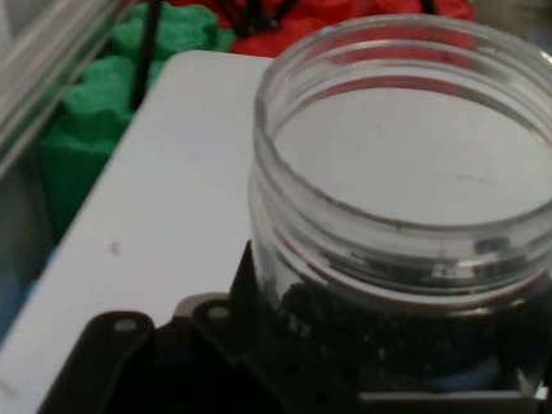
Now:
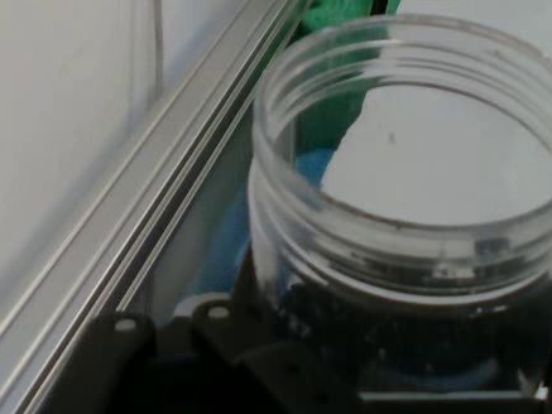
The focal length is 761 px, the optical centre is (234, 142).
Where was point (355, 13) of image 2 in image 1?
[119, 91]
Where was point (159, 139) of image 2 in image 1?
out of view
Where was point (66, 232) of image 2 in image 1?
out of view
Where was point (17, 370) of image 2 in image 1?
out of view
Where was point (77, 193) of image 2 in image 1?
out of view
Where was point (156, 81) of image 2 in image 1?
out of view
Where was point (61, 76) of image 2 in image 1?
out of view
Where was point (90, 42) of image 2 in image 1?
out of view
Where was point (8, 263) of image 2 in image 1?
out of view
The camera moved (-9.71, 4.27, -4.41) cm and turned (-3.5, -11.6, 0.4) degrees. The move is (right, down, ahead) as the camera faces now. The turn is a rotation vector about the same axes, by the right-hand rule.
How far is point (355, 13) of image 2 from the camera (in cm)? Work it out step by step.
In image 1: (119, 91)
Lens distortion: small
Without the rotation = (119, 91) rotated by (3.5, 11.6, -0.4) degrees = (273, 45)
Shift in x = 273 − 355 = -82 px
Pixels from centre = 273 − 234 = 39 px
Depth = (focal length × move right − pixels from centre × move ahead) ÷ shift = (761 × (-9.71) − 39 × (-4.41)) ÷ (-82) = (-7389.31 − (-171.99)) ÷ (-82) = -7217.32 ÷ (-82) = 88.0 cm
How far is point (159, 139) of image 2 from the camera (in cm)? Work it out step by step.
In image 1: out of view, so can't triangulate
Estimated depth ≈ 66.8 cm
